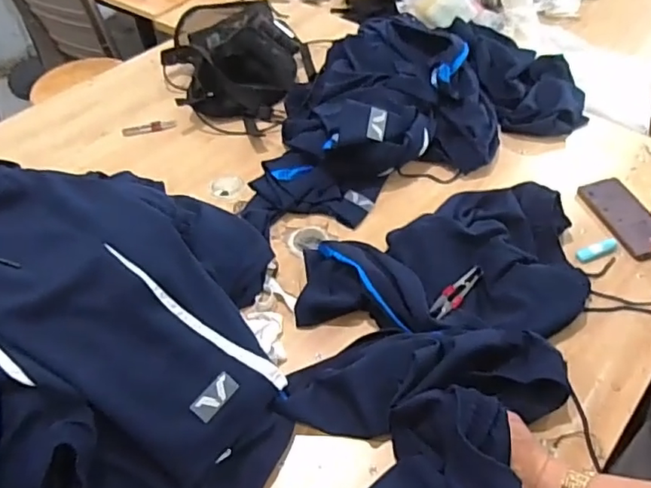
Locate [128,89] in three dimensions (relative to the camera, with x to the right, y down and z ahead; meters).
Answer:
(-0.416, -0.327, 1.168)

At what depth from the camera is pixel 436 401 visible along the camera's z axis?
617mm

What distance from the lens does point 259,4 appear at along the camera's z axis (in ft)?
4.135

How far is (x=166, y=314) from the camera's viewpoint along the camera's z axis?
59.4cm

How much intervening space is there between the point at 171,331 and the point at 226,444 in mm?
139

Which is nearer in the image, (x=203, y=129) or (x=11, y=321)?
(x=11, y=321)

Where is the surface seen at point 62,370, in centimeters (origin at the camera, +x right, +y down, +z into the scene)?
(-24.7, 12.0, 52.2)

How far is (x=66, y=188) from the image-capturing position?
640 mm

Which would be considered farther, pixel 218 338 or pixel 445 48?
pixel 445 48

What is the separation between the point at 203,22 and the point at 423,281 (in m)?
0.769

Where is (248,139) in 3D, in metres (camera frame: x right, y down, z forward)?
(-0.147, -0.199, 1.050)

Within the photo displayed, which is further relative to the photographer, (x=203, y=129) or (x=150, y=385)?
(x=203, y=129)

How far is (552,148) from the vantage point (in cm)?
101.5

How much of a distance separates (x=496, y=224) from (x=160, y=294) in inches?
19.04

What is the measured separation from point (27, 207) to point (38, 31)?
1583 millimetres

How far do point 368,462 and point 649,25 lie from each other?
1.371 meters

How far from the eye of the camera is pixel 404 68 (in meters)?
0.967

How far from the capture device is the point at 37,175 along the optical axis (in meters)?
0.657

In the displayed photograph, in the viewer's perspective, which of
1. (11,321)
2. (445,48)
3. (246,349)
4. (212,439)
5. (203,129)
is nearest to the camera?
(11,321)

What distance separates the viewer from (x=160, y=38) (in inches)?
60.79

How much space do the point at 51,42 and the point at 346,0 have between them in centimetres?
104.1

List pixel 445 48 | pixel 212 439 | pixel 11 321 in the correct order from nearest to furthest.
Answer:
pixel 11 321 → pixel 212 439 → pixel 445 48

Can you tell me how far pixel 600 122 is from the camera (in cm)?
104.9
